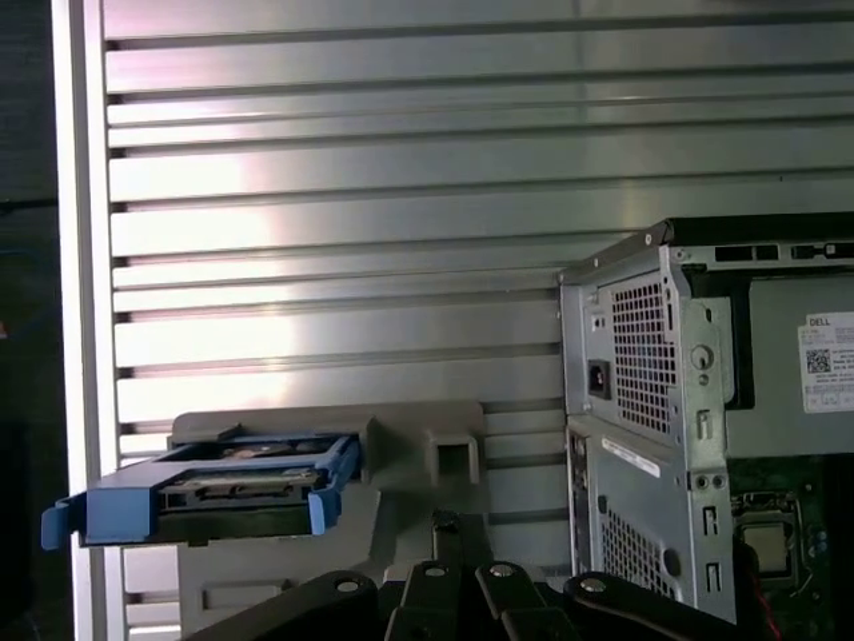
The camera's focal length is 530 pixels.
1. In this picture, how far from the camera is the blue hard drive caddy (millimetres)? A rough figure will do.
227 millimeters.
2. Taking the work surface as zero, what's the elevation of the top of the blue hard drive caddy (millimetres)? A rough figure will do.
166 millimeters.
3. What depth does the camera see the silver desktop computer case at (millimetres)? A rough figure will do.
210 millimeters.
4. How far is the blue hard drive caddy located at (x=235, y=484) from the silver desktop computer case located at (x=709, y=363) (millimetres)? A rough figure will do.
203 millimeters.
